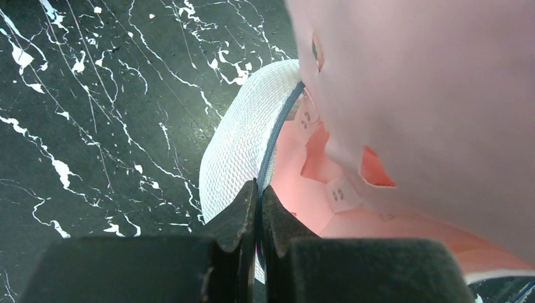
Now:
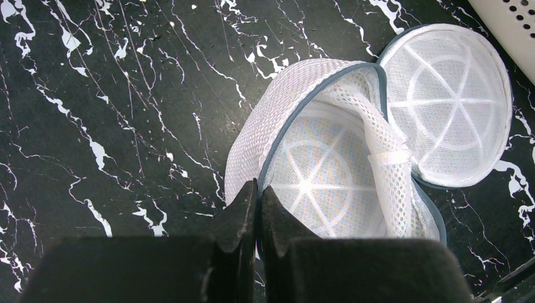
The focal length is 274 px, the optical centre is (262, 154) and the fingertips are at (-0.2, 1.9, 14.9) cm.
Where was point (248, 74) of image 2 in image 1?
[213, 80]
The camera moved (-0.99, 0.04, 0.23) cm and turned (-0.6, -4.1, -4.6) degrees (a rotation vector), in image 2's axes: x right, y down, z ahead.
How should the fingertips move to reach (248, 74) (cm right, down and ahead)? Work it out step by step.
Match in image 1: (213, 80)
Lens distortion: small
Corrected for the turn = (213, 80) rotated by (0.6, 4.1, 4.6) degrees = (239, 75)
Disparity in x = 239 − 248 = -9 px, too small to triangulate
Depth by eye ≈ 26.6 cm
Right of the camera = (x − centre x) × depth / focal length = (248 − 262) × 26.6 / 274 = -1.4 cm
Down from the camera = (y − centre y) × depth / focal length = (74 − 154) × 26.6 / 274 = -7.8 cm
From the fingertips = (right, down, depth) − fingertips = (-1.4, -7.8, 26.6) − (-0.2, 1.9, 14.9) = (-1.2, -9.7, 11.7) cm
Between the fingers? no
